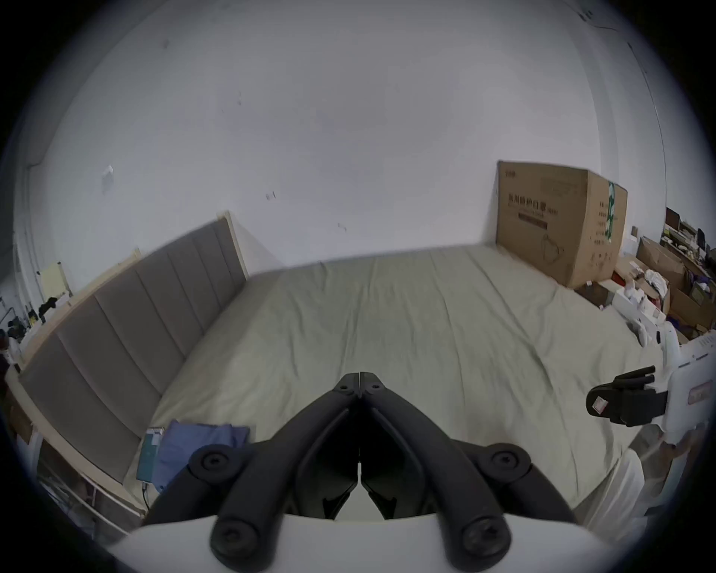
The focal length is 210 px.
From the camera's viewpoint, is pixel (278, 457) closer in than pixel (380, 249)?
A: Yes B: No

A

Which one's nearer, pixel (472, 202) or pixel (398, 401)?
A: pixel (398, 401) B: pixel (472, 202)

A

camera to pixel (378, 401) distance pls
A: 27 mm B: 46 mm C: 79 mm

C

Estimate the distance between the camera and pixel (321, 251).
A: 531 mm B: 2352 mm C: 1118 mm D: 4948 mm

C

How far is pixel (380, 249) located from pixel (378, 401)?
A: 1089 mm B: 2172 mm

A

Camera-to-pixel (506, 218) range?
A: 983 mm B: 2160 mm C: 4747 mm

A

Roughly how far is pixel (472, 202) from pixel (398, 401) in the actual scene?
A: 1837 mm B: 1257 mm

B

